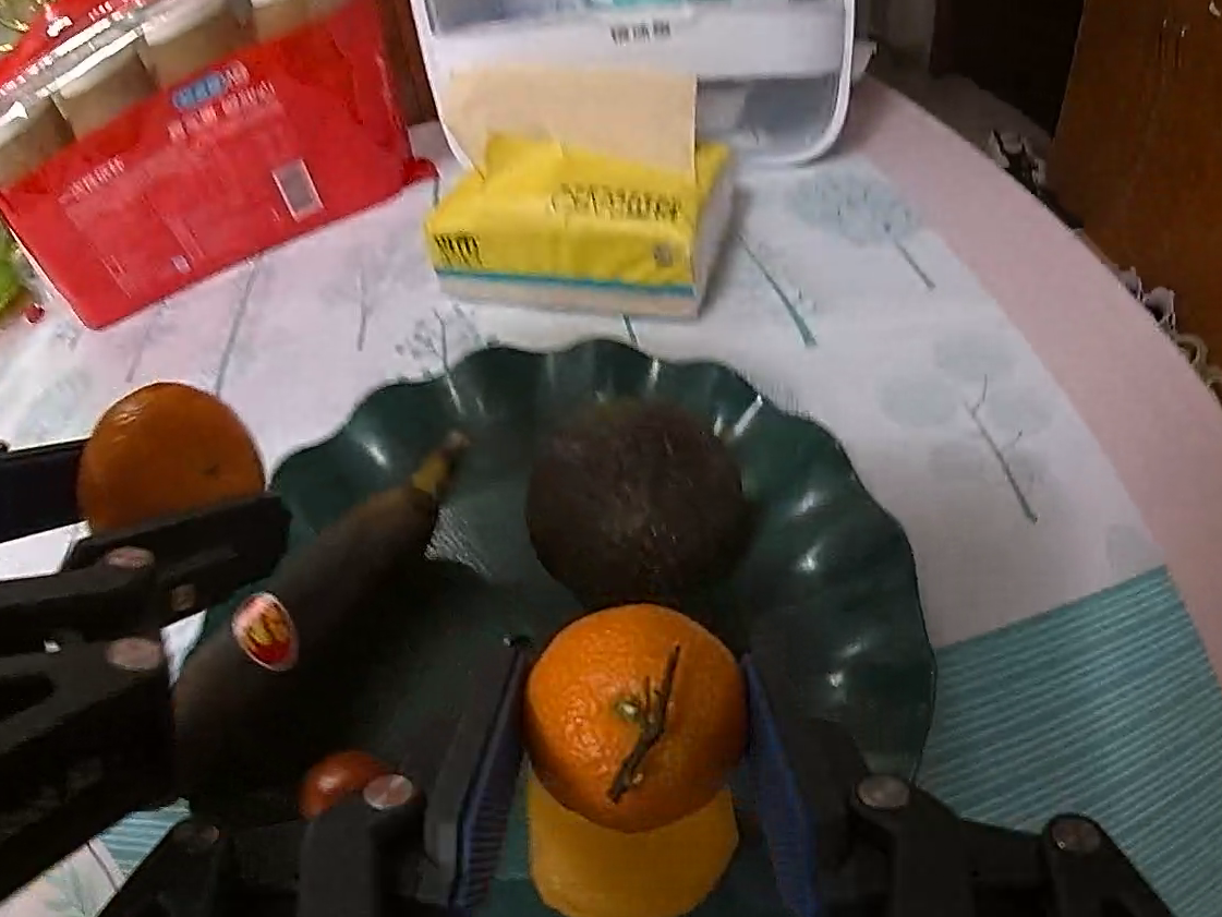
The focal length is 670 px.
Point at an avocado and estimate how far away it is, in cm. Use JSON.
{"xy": [639, 510], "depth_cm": 17.5}
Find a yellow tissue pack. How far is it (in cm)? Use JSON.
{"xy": [554, 225], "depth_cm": 27.2}
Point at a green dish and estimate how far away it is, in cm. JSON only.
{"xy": [826, 569], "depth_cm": 20.0}
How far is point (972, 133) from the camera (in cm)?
189.9
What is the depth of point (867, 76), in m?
0.486
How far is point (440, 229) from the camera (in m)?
0.287
